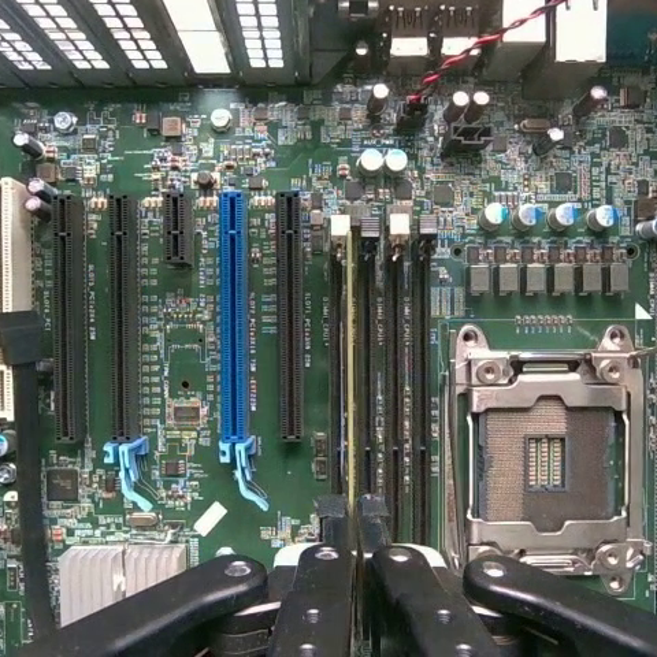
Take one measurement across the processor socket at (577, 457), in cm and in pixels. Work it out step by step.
Actual span ≈ 6.9 cm
Edges: (463, 463), (643, 454)
Apparent span = √((643 − 463)² + (463 − 454)²) = 180 px
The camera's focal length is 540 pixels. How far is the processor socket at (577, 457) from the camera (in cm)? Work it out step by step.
Depth = focal length × actual span / apparent span = 540 × 6.9 / 180 = 20.7 cm
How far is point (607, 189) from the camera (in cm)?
20.3
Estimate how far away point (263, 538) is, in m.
0.20
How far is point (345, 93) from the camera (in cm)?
20.2
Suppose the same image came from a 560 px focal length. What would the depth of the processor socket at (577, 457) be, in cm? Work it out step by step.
Depth = focal length × actual span / apparent span = 560 × 6.9 / 180 = 21.5 cm
